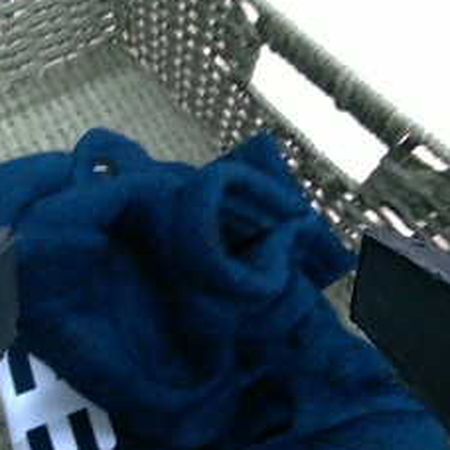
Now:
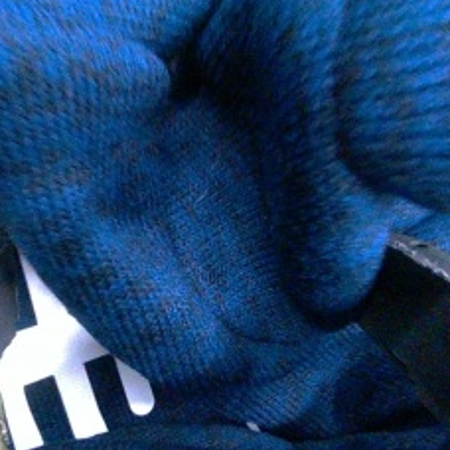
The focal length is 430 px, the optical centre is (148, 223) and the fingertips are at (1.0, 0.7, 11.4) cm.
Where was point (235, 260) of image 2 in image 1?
[155, 338]
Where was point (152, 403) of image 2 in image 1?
[114, 443]
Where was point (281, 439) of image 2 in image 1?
out of view
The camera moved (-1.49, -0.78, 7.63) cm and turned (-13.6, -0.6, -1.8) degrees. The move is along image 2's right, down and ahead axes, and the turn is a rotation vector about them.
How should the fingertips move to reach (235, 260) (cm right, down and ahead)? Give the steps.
Match in image 1: (155, 338)
Lens distortion: small
Corrected for the turn = (155, 338) rotated by (13.6, 0.6, 1.8) degrees = (157, 234)
Shift in x = 157 - 235 = -78 px
Pixels from centre = 157 - 148 = 9 px
Depth = (focal length · move right - pixels from centre · move ahead) / shift = (430 · (-1.49) - 9 · 7.63) / (-78) = (-640.7 - 68.67) / (-78) = -709.37 / (-78) = 9.1 cm
Right of the camera = (x - centre x) · depth / focal length = (235 - 148) · 9.1 / 430 = 1.8 cm
Down from the camera = (y - centre y) · depth / focal length = (260 - 223) · 9.1 / 430 = 0.8 cm
Offset = (right, down, depth) - fingertips = (1.8, 0.8, 9.1) - (1.0, 0.7, 11.4) = (0.8, 0.1, -2.3) cm
Would the fingertips close on that exact spot? yes
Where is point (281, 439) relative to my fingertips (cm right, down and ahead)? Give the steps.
Match in image 1: out of view, so can't triangulate
Depth ≈ 10.1 cm
Right of the camera = (x - centre x) · depth / focal length = (281 - 148) · 10.1 / 430 = 3.1 cm
Down from the camera = (y - centre y) · depth / focal length = (439 - 223) · 10.1 / 430 = 5.1 cm
Offset = (right, down, depth) - fingertips = (3.1, 5.1, 10.1) - (1.0, 0.7, 11.4) = (2.1, 4.4, -1.3) cm
Would the fingertips close on that exact spot? no
